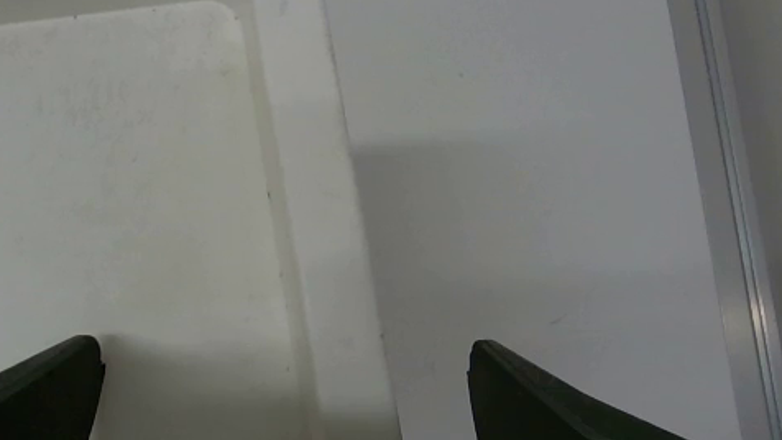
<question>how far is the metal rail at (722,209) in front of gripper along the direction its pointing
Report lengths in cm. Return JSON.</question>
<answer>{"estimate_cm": 24.0}</answer>
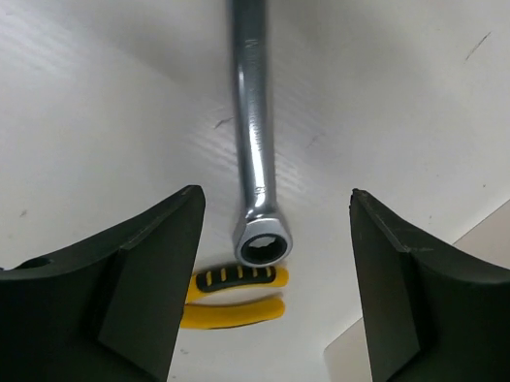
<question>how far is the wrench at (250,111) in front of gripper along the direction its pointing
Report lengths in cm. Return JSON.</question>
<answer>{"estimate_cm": 4.8}</answer>
